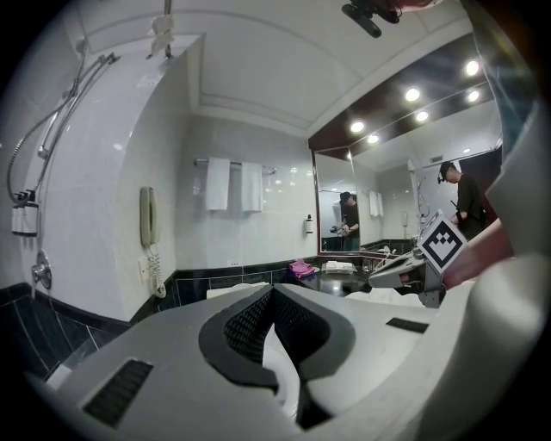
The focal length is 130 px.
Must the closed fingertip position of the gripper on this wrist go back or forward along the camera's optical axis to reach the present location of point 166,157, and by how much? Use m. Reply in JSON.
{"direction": "forward", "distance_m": 0.419}

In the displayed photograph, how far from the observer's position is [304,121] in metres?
1.07

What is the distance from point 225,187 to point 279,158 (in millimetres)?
562

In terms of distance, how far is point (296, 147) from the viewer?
1.18 meters

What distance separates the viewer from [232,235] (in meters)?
0.89

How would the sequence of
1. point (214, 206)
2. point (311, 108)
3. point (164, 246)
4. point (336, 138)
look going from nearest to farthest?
point (164, 246), point (214, 206), point (311, 108), point (336, 138)

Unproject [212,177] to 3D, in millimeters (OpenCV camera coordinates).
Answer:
(-399, -265, 779)

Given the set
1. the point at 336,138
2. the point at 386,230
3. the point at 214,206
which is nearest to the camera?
the point at 214,206

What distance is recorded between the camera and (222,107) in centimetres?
83.8

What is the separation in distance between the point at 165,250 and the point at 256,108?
1.24 metres

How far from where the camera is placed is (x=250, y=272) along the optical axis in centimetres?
92.3

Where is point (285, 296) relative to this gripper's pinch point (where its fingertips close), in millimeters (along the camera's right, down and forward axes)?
(0, 3, -25)

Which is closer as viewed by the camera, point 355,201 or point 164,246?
point 164,246

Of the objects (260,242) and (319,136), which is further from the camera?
(319,136)

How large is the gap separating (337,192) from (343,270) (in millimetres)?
716

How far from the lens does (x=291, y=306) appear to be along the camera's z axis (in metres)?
0.08

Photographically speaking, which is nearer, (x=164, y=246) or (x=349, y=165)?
(x=164, y=246)

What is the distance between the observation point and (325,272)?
96.4 cm

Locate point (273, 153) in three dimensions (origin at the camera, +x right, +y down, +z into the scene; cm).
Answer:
(-0.2, -57.0, 107.0)

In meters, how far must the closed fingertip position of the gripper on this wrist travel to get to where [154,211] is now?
0.54

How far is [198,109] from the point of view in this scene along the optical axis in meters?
0.79

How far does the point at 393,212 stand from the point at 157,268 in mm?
2673

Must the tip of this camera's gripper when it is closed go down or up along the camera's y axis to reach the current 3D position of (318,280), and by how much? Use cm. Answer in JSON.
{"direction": "down", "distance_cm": 37.9}

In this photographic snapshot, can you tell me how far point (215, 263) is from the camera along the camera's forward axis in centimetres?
82.9

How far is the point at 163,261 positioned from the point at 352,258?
1.38 m

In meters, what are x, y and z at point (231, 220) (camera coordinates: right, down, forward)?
(-0.301, 0.017, 0.894)

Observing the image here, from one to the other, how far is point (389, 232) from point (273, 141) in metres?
2.17
